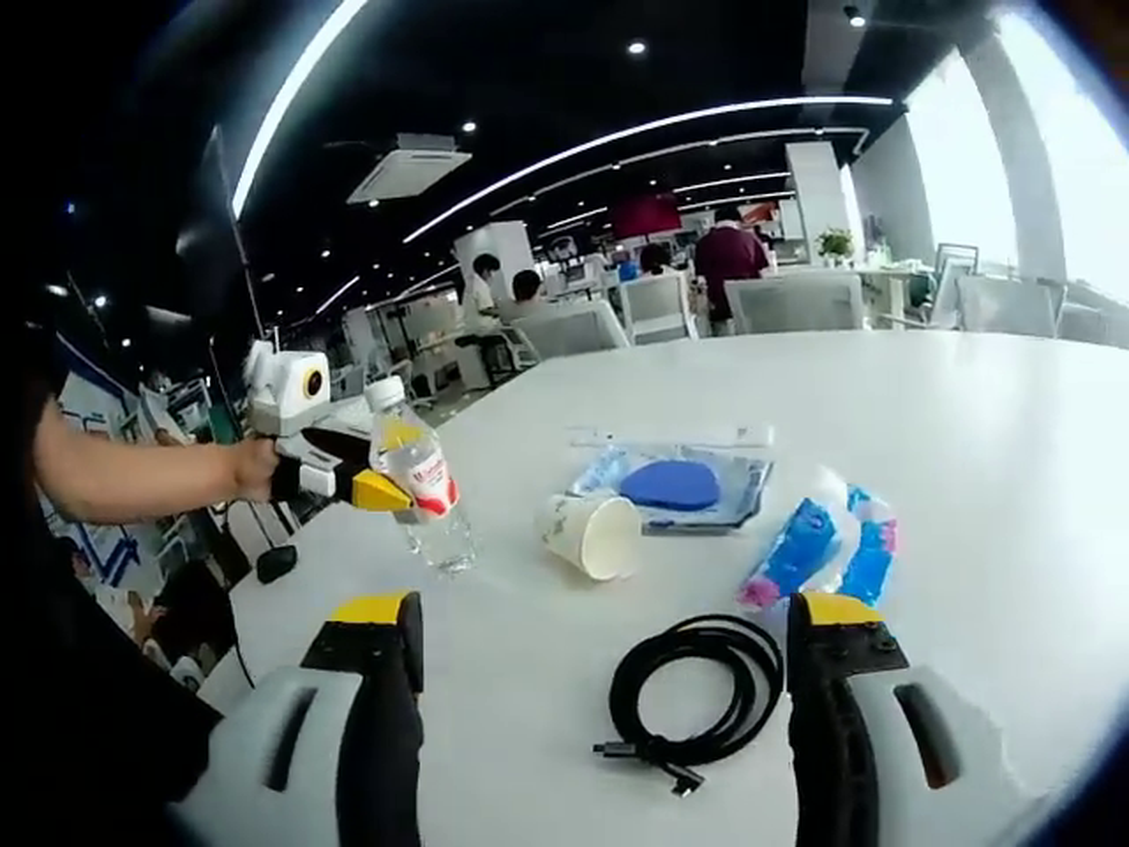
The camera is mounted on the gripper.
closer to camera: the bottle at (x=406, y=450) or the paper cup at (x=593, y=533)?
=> the bottle
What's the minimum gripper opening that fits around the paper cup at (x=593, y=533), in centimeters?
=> 8.8 cm
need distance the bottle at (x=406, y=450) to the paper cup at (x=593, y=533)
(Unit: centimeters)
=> 16.1 cm
